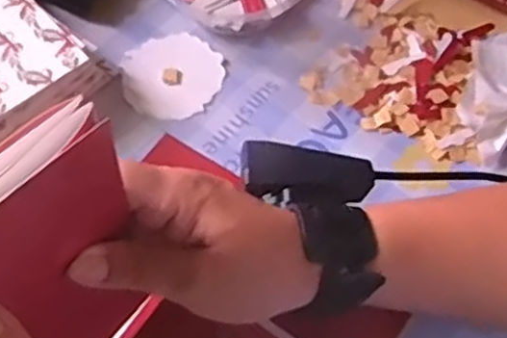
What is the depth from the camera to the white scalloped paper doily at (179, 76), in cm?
48.7
